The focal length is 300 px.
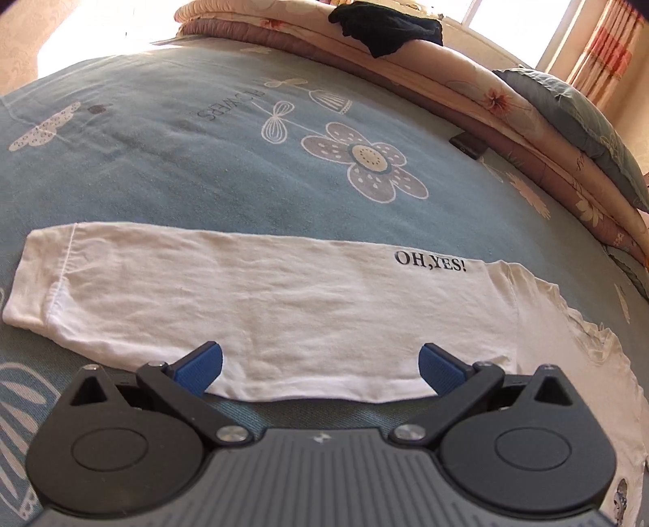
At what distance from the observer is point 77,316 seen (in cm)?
14.3

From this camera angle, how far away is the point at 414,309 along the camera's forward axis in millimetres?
235

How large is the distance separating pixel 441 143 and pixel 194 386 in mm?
606

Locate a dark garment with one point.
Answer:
[385,26]

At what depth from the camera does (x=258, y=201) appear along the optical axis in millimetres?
261

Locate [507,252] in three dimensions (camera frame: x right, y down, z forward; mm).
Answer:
(253, -28, 354)

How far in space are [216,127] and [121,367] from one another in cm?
29.1

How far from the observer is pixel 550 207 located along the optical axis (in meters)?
0.611

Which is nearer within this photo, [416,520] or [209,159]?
[416,520]

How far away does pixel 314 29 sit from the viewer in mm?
621

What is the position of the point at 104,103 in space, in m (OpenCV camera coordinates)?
(-0.313, -0.246, 0.301)

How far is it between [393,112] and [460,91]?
0.274 metres

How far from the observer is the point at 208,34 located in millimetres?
694

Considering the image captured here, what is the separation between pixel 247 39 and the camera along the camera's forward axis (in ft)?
2.268

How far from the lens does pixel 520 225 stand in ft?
1.426

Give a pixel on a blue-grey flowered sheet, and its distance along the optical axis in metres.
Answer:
(182,161), 0.265 metres

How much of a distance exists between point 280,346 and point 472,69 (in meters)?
0.833

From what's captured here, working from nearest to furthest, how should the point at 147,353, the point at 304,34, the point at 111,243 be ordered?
the point at 147,353
the point at 111,243
the point at 304,34

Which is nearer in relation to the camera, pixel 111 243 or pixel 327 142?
pixel 111 243
